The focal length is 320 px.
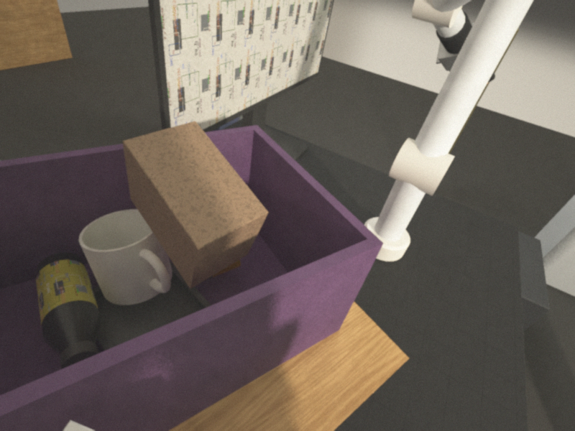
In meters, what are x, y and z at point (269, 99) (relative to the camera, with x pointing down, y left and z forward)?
(-0.243, 0.038, 0.670)

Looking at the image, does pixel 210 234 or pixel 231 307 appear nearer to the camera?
pixel 231 307

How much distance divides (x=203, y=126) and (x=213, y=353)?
1.203 ft

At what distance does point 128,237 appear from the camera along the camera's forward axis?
0.418 metres

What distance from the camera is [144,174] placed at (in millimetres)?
287

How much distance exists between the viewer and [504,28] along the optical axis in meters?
0.364

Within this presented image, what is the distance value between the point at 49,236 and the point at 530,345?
71.11 inches

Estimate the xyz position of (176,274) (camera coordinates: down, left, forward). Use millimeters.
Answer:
(79, 151, 433)

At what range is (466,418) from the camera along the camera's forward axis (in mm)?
371

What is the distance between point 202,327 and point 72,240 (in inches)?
11.16

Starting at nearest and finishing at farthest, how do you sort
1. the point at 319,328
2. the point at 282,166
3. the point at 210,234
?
the point at 210,234 → the point at 319,328 → the point at 282,166

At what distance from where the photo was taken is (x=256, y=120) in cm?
68.1

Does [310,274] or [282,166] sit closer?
[310,274]

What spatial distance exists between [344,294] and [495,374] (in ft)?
0.820

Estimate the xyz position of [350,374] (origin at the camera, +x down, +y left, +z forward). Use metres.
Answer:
(0.193, -0.076, 0.387)

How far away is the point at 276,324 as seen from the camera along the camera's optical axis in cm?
29.8

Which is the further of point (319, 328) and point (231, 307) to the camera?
point (319, 328)

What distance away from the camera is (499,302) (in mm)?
511

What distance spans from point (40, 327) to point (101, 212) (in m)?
0.147

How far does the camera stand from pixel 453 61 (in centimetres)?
66.1

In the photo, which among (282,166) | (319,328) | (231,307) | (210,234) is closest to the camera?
(231,307)

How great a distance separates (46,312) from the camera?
1.043ft

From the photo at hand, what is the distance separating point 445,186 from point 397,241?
2083 millimetres
